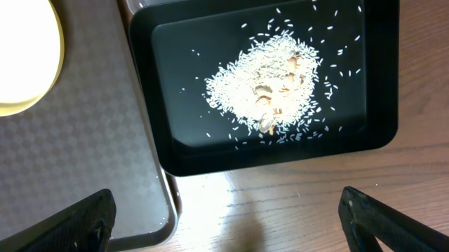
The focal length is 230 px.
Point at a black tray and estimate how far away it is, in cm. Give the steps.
Position in the image: (178, 27)
Edges: (144, 93), (398, 59)
Apparent size = √((398 - 144)² + (93 - 59)²) = 256 px
Physical size ≈ 28.1 cm
Distance from the camera = focal length × physical size / apparent size = 230 × 28.1 / 256 = 25.2 cm
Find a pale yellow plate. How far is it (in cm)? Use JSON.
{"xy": [31, 39], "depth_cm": 27.0}
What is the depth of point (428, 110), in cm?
28.9
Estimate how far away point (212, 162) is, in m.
0.293
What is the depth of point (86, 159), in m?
0.306
